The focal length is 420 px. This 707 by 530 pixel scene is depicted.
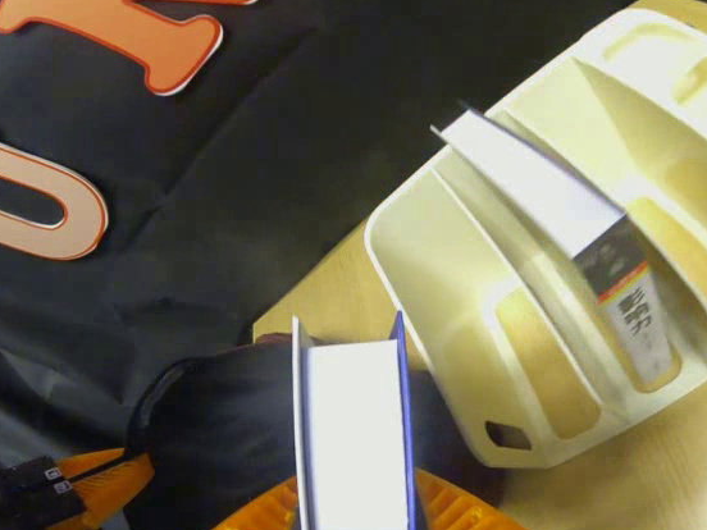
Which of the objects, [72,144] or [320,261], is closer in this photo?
[72,144]

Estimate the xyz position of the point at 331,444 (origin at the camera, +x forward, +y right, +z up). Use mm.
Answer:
(111, -6, -61)

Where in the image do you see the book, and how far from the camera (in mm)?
(352, 446), 110 mm

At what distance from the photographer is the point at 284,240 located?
65.2 cm

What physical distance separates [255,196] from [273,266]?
17.7cm

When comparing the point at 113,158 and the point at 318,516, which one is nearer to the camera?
the point at 318,516

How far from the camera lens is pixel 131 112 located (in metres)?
0.408

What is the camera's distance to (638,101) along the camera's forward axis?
0.243 metres

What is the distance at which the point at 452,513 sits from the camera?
94 millimetres

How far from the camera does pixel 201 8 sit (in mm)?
331

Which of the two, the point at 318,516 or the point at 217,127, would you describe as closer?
the point at 318,516

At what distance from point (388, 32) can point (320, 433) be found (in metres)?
0.474

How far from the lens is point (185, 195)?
53.2 cm

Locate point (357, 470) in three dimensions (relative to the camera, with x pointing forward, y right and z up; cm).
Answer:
(10.6, 0.2, -6.8)

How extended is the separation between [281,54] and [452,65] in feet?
0.707

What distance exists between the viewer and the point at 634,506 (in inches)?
10.04

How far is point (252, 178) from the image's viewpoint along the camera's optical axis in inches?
21.18
